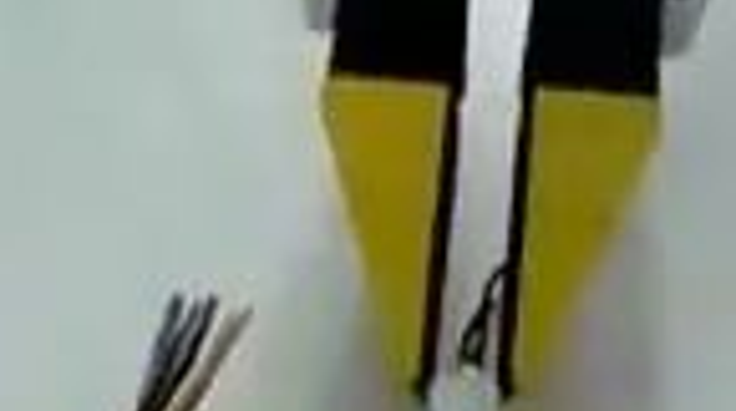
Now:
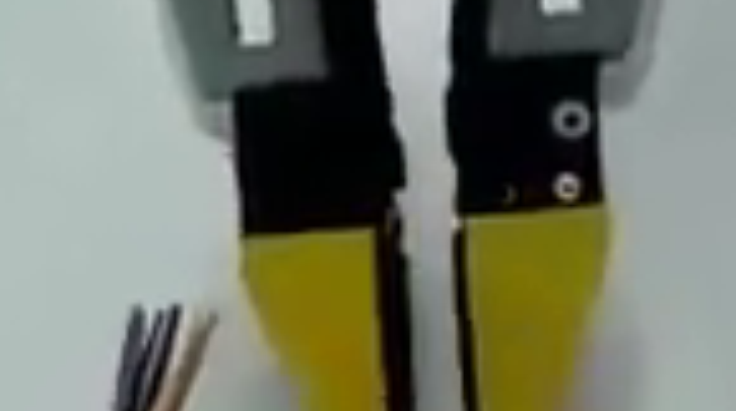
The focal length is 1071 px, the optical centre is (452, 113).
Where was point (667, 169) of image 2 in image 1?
[681, 238]
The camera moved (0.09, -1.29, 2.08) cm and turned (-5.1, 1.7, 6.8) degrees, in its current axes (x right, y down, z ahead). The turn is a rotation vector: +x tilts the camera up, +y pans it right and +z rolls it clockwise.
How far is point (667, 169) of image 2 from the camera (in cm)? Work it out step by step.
In image 1: (681, 238)
Lens distortion: small
Corrected for the turn = (681, 238) rotated by (5.1, -1.7, -6.8) degrees = (654, 116)
Disparity in y = 116 − 169 = -53 px
Pixels from centre = 116 − 113 = 3 px
Depth = (focal length × move down − pixels from centre × move ahead) / disparity = (1071 × (-1.29) − 3 × 2.08) / (-53) = (-1381.59 − 6.24) / (-53) = -1387.83 / (-53) = 26.2 cm
